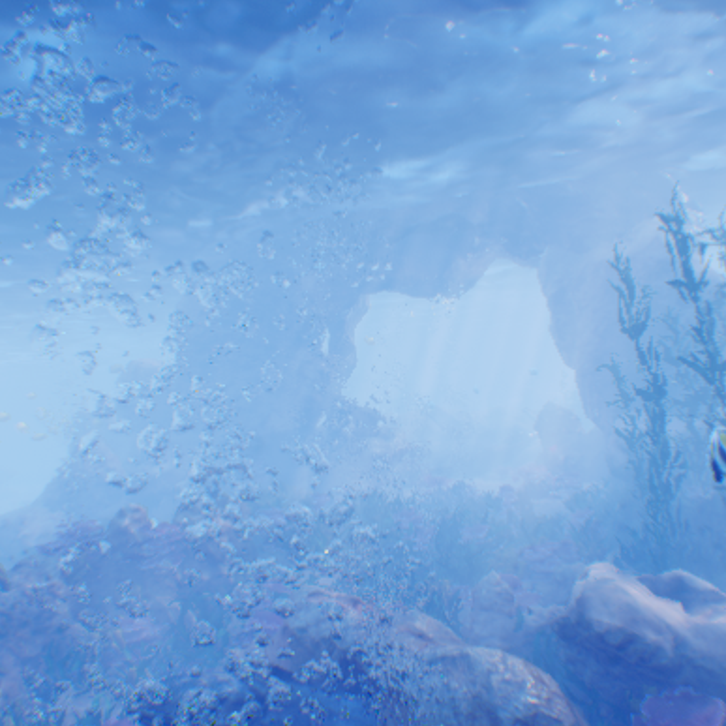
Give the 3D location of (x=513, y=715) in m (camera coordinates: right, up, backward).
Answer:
(1.85, -4.30, -7.23)

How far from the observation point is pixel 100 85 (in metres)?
13.2

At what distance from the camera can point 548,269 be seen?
26.9 meters

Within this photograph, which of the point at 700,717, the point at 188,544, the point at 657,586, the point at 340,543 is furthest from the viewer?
the point at 340,543

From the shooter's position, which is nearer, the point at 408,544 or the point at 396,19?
the point at 396,19

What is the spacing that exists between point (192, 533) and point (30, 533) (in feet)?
33.4

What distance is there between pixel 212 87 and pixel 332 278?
13895 mm

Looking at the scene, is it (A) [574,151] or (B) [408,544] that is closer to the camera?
(B) [408,544]

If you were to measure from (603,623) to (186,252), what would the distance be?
79.8ft

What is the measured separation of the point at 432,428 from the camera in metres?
42.3

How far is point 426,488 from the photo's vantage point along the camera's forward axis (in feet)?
99.0

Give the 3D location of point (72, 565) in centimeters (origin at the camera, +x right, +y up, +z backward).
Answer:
(-619, -434, -1313)

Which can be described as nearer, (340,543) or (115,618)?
(115,618)

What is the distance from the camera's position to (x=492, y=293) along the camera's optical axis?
59290 millimetres

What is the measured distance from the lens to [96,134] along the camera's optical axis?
15.4m

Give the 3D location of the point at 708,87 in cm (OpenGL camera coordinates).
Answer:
(996, 792, -1686)

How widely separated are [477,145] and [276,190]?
23.1ft

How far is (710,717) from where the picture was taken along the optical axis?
7358 millimetres

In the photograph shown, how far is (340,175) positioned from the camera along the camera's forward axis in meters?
20.5

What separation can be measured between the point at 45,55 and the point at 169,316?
118 feet

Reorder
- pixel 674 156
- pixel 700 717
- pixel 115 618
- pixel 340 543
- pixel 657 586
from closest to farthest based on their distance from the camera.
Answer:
1. pixel 700 717
2. pixel 657 586
3. pixel 115 618
4. pixel 340 543
5. pixel 674 156

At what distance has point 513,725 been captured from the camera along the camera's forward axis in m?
7.19

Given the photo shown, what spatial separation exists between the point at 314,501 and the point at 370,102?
11.6 meters
